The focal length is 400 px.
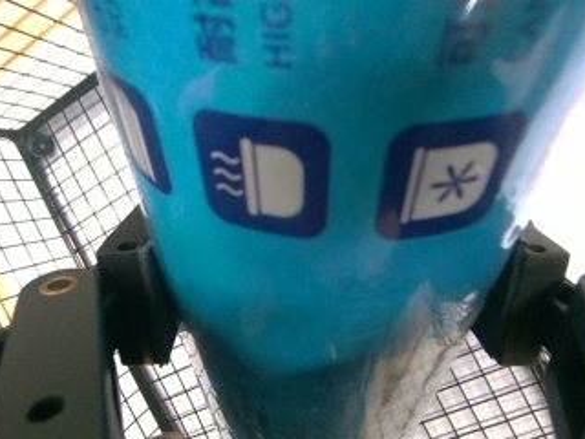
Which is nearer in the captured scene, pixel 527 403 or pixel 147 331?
pixel 147 331

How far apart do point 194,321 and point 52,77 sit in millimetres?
206

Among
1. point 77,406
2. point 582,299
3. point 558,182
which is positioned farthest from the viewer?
point 558,182

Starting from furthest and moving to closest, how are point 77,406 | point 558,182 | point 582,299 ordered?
point 558,182, point 582,299, point 77,406

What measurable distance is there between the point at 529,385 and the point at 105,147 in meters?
0.25

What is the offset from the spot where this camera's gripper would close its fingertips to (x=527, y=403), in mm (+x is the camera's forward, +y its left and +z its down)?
(81, -108, 92)

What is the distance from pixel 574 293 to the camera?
2.83 inches

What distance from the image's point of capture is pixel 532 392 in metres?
0.19

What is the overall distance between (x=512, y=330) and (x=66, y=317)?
3.30 inches

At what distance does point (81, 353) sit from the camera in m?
0.06

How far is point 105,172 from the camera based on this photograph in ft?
0.72

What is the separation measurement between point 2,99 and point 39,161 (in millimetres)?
37

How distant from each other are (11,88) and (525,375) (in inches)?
11.80

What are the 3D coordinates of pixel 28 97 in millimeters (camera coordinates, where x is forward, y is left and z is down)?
(217, 147, -68)

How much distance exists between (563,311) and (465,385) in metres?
0.14

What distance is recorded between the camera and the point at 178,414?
23.3 cm

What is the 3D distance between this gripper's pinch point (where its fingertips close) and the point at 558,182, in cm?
13.4

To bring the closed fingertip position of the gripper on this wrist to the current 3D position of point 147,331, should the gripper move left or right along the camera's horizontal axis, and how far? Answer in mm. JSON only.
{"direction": "left", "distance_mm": 33}

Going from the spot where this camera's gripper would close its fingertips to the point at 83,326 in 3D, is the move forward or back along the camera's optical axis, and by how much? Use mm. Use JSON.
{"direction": "back", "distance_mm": 46}

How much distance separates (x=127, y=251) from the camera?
74 millimetres

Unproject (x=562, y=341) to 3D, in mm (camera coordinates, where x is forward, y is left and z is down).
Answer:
(74, -50, 23)

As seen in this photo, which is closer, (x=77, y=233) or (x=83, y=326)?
(x=83, y=326)

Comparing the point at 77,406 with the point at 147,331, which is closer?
the point at 77,406

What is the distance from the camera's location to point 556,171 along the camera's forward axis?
0.18 meters

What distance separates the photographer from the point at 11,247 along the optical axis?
0.746 ft

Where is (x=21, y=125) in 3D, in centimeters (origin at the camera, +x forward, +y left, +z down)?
(22.4, 15.5, -5.4)

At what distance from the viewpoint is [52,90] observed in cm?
21.7
